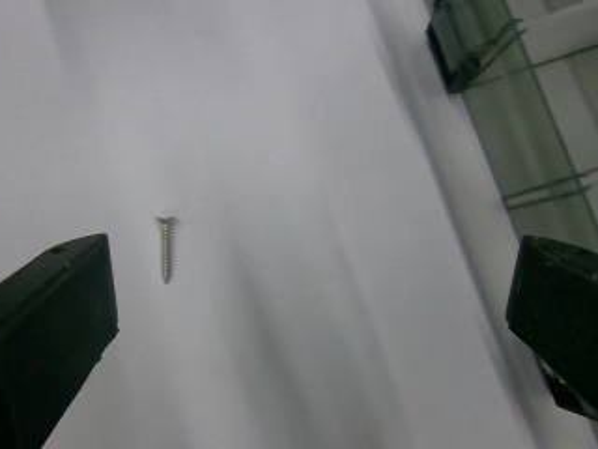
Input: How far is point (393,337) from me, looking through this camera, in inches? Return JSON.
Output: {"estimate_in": 6}
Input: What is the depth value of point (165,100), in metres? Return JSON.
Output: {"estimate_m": 0.16}
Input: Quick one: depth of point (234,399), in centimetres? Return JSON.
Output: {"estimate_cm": 15}
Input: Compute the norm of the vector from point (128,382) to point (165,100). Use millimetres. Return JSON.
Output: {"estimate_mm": 108}
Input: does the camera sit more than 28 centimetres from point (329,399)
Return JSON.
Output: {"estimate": false}
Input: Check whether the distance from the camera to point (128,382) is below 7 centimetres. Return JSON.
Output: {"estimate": false}
